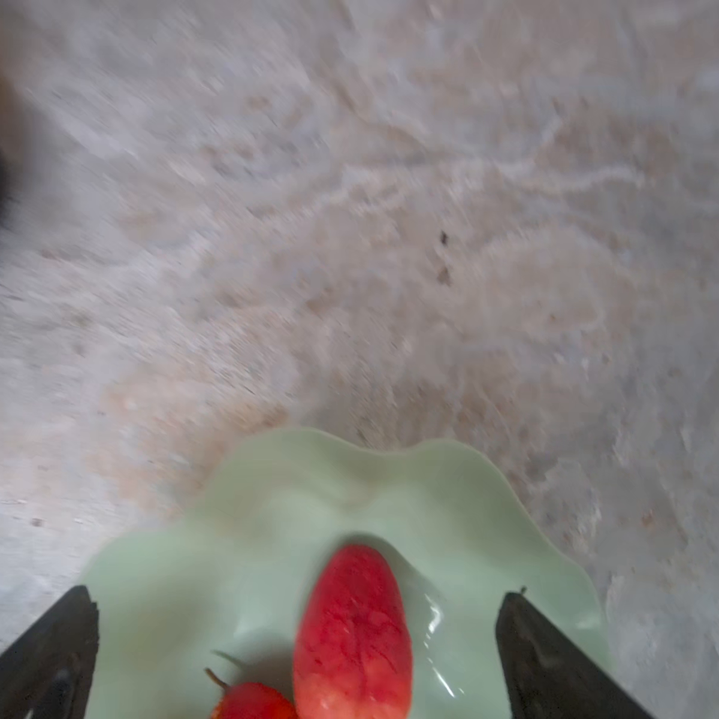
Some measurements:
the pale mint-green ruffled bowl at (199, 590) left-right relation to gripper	Left.
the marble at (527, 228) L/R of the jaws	Right.
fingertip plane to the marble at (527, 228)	16.7 cm.
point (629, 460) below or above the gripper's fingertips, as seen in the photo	Above.
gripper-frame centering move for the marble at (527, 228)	Right by 11.9 cm / up by 5.7 cm.
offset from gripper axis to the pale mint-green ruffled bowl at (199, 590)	Left by 5.1 cm / down by 8.0 cm.
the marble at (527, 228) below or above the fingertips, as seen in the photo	Above.
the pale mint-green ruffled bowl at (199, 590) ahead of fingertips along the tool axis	6.6 cm.
